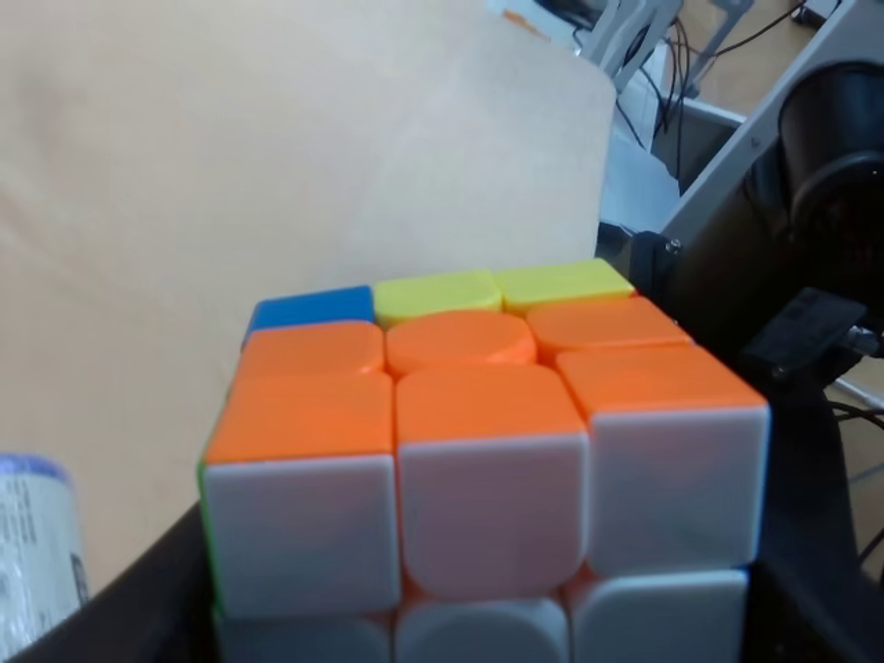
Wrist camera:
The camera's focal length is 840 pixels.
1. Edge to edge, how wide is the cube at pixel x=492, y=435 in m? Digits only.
0.017
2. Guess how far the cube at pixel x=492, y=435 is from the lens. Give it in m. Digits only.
0.076
